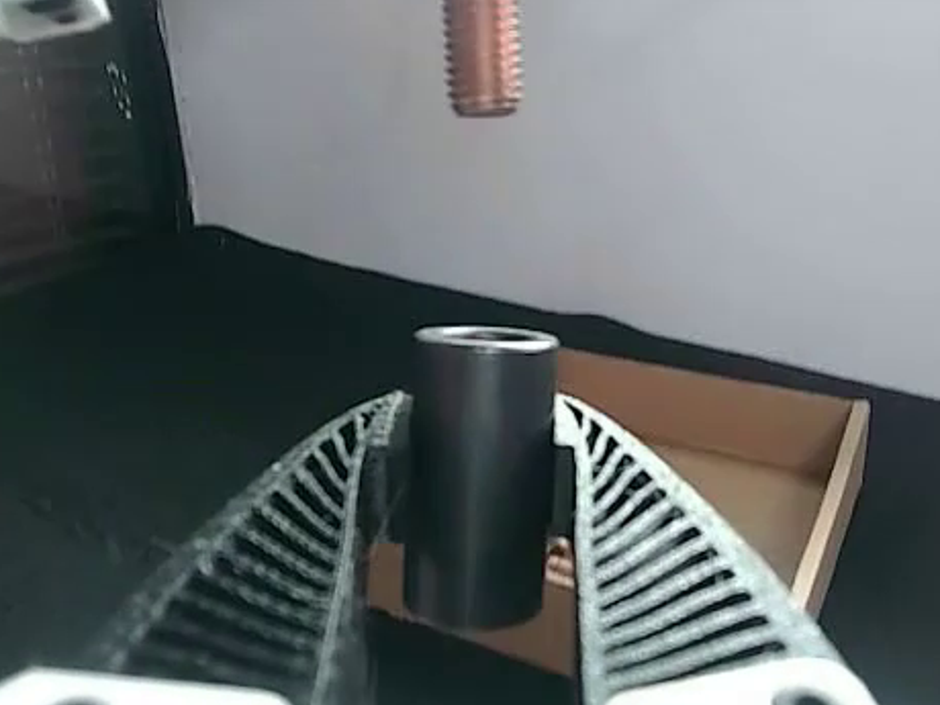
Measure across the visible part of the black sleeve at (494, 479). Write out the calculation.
Actual size ≈ 2.0 cm
Edge pixels: (411, 474), (554, 484)
Size in the image = √((554 - 411)² + (484 - 474)²) = 143 px
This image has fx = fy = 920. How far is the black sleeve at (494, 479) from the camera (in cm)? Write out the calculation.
Depth = focal length · actual size / size in the image = 920 · 2.0 / 143 = 12.9 cm
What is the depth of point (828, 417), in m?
0.417
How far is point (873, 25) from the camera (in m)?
0.443
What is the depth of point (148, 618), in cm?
8.6
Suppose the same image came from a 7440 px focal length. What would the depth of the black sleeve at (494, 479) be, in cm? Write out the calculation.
Depth = focal length · actual size / size in the image = 7440 · 2.0 / 143 = 104.1 cm
